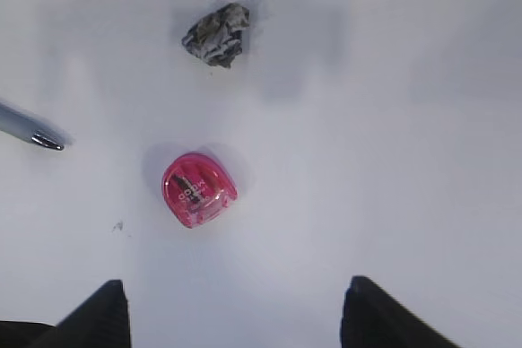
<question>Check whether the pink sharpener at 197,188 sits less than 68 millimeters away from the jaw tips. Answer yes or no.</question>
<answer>no</answer>
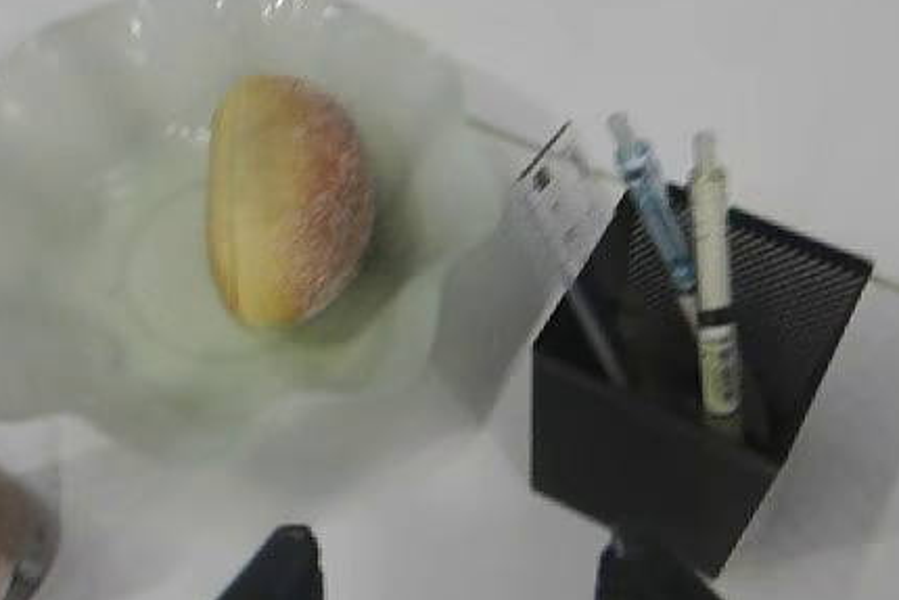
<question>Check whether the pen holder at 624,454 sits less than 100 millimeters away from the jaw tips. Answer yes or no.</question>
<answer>no</answer>
